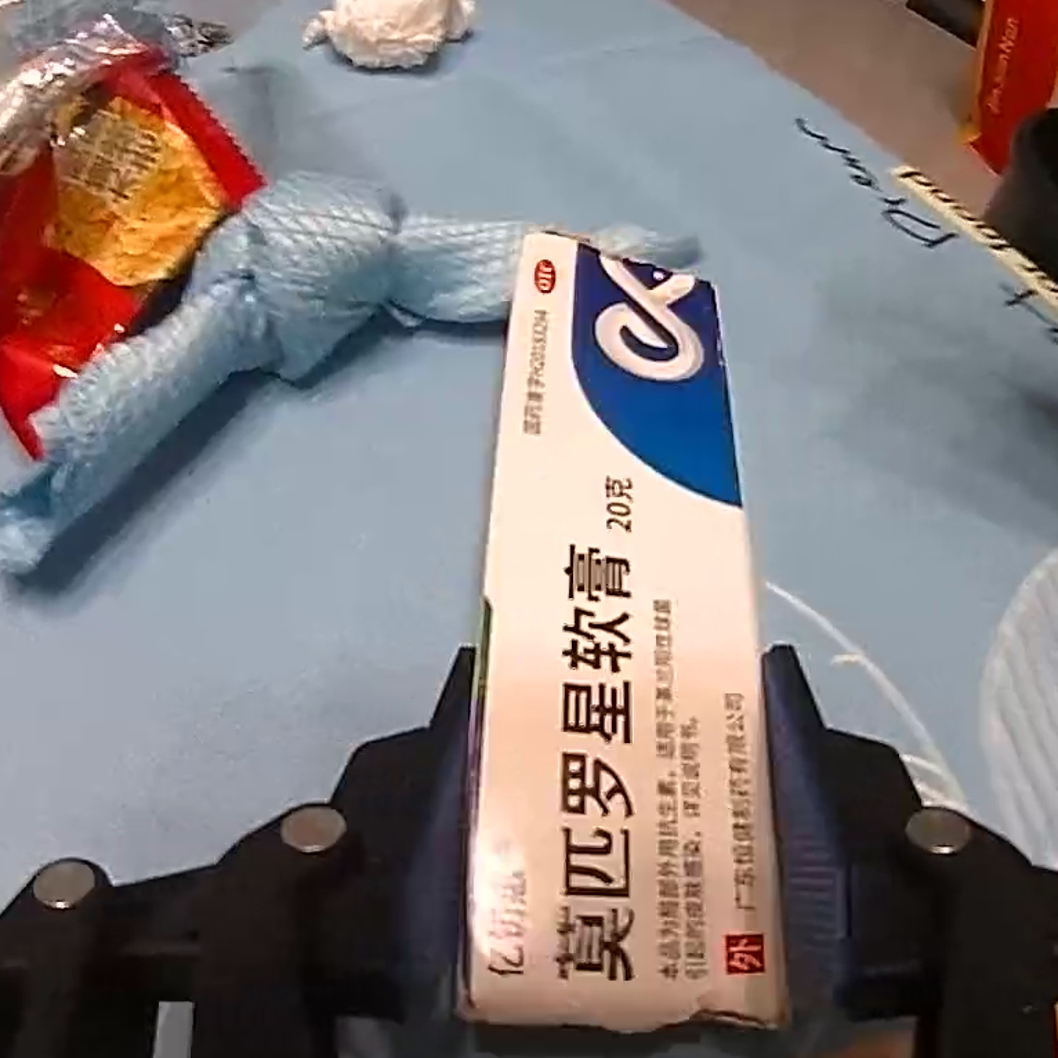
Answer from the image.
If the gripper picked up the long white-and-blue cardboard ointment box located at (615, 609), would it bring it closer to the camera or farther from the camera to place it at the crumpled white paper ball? Farther.
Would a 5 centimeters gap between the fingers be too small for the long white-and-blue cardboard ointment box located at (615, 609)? No.
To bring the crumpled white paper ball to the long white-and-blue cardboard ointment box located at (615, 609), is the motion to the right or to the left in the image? Right.
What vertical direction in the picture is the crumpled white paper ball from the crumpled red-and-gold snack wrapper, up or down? Up.
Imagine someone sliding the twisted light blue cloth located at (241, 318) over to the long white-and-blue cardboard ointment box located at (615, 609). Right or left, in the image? Right.
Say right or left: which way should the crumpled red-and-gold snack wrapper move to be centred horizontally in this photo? Right.
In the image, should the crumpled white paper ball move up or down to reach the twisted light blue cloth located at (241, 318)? Down.
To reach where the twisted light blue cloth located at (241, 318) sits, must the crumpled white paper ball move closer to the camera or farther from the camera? Closer.
